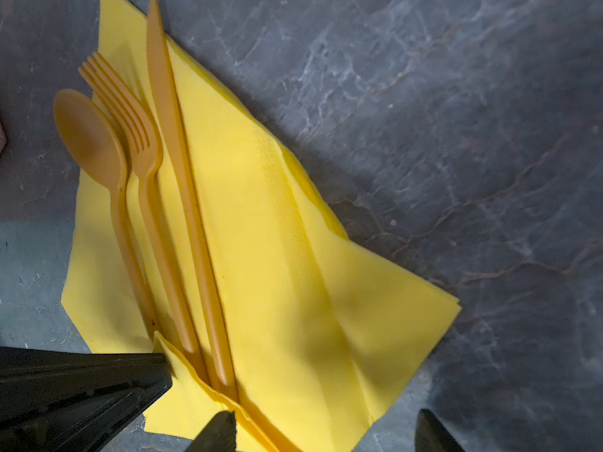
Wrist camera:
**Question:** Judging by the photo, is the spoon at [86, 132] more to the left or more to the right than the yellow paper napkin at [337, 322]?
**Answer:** left

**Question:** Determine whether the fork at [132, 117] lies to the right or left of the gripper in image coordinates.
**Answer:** left

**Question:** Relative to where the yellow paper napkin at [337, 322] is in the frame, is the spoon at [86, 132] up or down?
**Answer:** up

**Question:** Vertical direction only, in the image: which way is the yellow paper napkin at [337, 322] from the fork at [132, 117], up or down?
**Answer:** down

